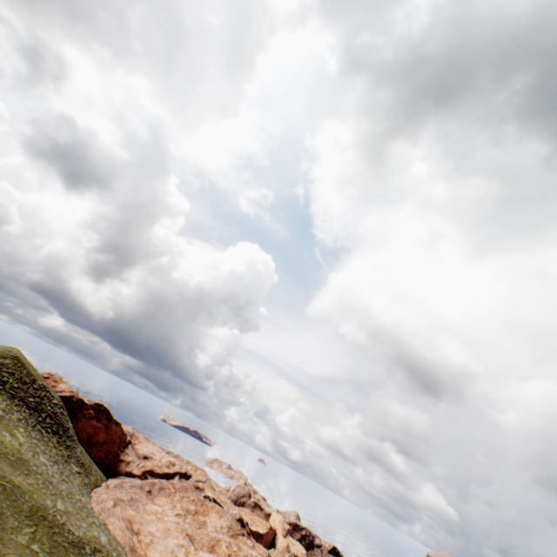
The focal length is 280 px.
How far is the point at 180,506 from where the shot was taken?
4816 cm

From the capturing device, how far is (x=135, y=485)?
44781 mm

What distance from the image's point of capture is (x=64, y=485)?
30.1m

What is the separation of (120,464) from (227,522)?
78.9 feet

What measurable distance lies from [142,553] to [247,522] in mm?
42779

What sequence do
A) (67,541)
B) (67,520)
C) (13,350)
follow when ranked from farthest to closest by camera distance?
1. (13,350)
2. (67,520)
3. (67,541)

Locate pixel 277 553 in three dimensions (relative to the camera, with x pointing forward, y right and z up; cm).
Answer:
(5353, -25, -5295)

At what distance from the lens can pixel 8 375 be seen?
36.1m

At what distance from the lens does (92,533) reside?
79.9 ft

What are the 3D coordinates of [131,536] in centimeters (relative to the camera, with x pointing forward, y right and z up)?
(3008, -1584, -2787)

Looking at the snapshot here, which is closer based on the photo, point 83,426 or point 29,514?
point 29,514

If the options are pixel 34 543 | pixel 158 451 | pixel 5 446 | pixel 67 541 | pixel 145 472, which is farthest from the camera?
pixel 158 451

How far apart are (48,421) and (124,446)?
32464 mm

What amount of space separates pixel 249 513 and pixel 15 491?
69.4 meters

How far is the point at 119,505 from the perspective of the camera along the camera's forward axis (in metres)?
34.3

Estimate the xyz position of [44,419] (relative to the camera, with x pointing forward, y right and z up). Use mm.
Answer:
(36719, -30809, -18531)

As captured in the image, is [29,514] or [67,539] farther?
[67,539]

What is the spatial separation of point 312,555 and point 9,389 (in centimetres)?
8931

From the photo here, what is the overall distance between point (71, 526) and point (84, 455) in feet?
76.6

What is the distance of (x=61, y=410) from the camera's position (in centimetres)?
4062

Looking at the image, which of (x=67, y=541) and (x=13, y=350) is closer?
(x=67, y=541)

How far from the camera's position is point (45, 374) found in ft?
176

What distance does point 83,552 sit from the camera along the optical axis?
21.5 metres
